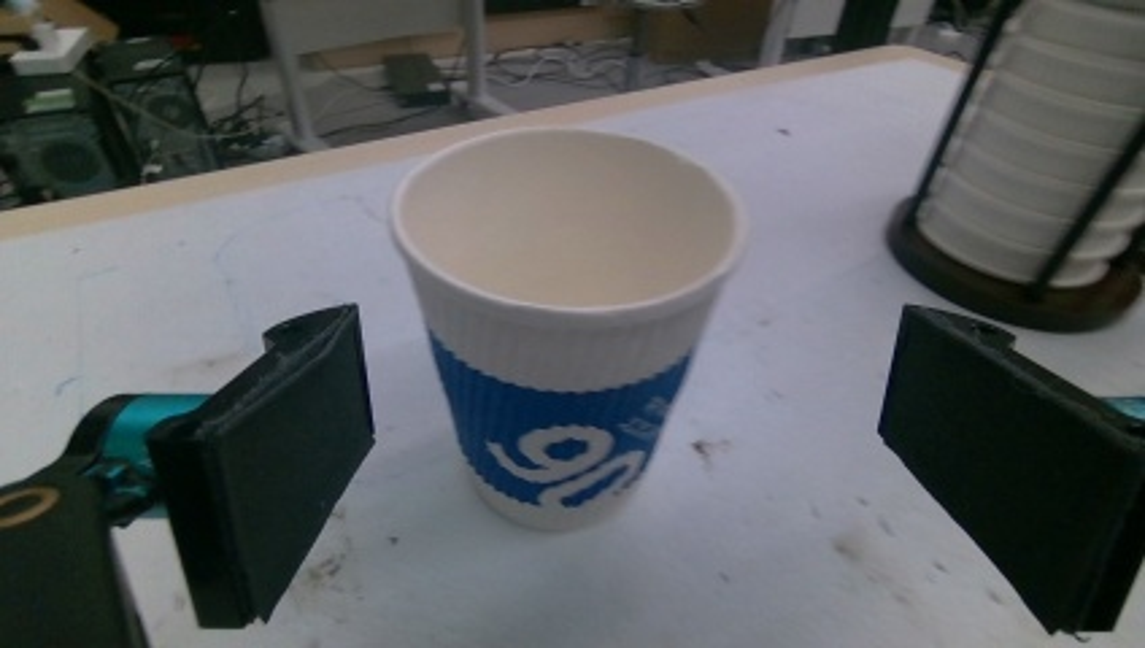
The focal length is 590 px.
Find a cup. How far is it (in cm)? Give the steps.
Location: (571, 233)
Edges: (538, 130), (645, 465)
Size in pixels = √((645 - 538)² + (465 - 130)²) = 352 px
True size ≈ 9.5 cm
Distance = focal length · true size / size in pixels = 590 · 9.5 / 352 = 15.9 cm
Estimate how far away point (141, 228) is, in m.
0.284
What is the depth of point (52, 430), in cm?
19.1
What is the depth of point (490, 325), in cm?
11.4
